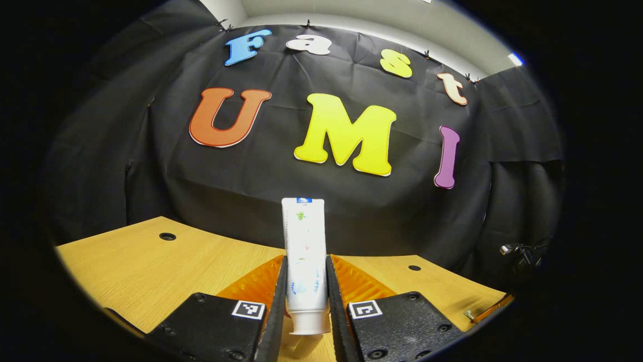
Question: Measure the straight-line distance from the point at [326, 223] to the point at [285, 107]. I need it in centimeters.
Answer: 45.4 cm or so.

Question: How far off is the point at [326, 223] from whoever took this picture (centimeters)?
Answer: Roughly 54.0 cm from the viewpoint.

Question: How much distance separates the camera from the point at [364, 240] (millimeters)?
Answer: The point at [364, 240] sits about 577 mm away.

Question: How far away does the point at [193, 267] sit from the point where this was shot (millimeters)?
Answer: Its depth is about 256 mm.

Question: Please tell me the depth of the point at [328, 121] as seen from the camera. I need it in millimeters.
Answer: Its depth is about 556 mm.

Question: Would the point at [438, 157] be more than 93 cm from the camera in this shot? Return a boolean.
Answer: false

